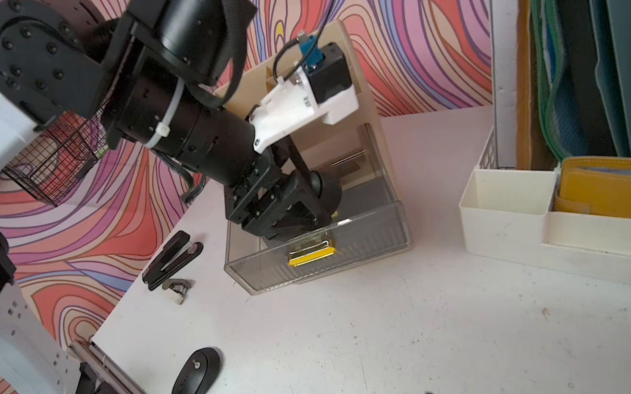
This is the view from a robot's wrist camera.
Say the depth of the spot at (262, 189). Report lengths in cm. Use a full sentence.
Measured from the camera, the spot at (262, 189) is 28.3 cm away.
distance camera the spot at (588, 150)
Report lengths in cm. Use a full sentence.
The spot at (588, 150) has a depth from the camera of 39.9 cm.
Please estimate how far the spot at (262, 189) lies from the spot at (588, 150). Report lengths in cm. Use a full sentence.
Between the spot at (262, 189) and the spot at (588, 150), the distance is 35.9 cm.
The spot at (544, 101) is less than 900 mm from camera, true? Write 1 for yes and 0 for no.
1
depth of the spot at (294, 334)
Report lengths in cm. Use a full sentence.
The depth of the spot at (294, 334) is 48.7 cm.
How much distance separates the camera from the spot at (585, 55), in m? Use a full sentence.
From where the picture was taken, the spot at (585, 55) is about 0.340 m away.
